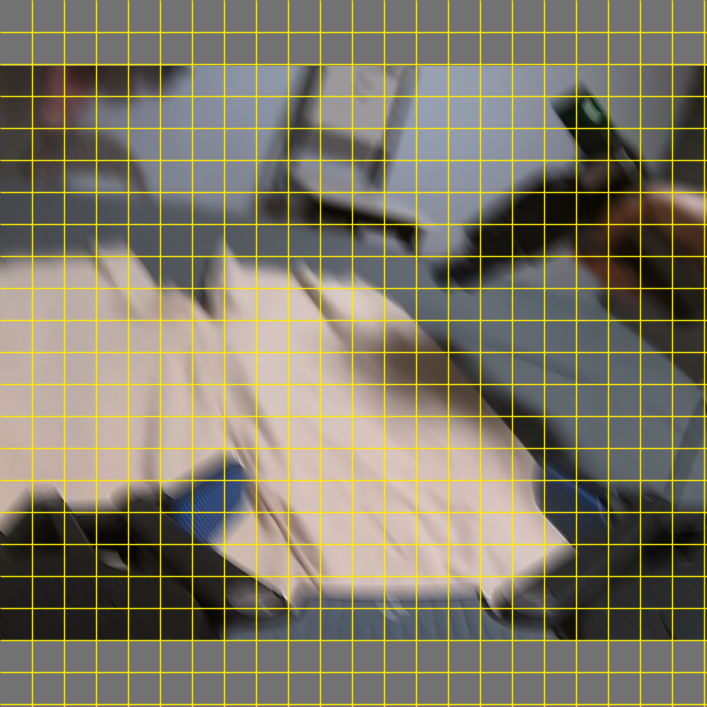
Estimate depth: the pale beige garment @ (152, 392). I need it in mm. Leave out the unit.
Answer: 304
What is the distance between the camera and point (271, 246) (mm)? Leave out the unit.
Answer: 602
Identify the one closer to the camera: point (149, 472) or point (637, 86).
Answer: point (149, 472)
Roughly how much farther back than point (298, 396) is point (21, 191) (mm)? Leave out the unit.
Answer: 119
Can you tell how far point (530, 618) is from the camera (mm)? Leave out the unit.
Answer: 57
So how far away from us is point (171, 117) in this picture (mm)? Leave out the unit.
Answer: 1391
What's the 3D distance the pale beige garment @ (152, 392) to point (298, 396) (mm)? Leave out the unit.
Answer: 110
